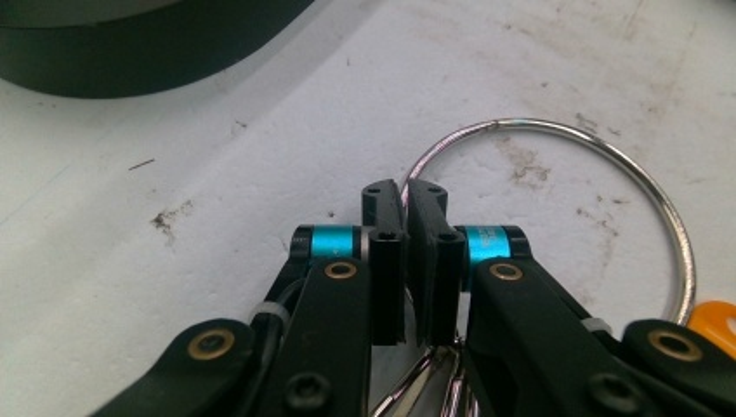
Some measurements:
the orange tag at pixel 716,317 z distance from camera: 103 mm.
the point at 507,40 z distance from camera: 149 mm.
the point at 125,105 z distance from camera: 132 mm.
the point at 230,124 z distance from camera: 129 mm.
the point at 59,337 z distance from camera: 99 mm.
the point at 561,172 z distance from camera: 124 mm.
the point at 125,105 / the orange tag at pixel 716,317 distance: 196 mm.
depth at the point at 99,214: 114 mm.
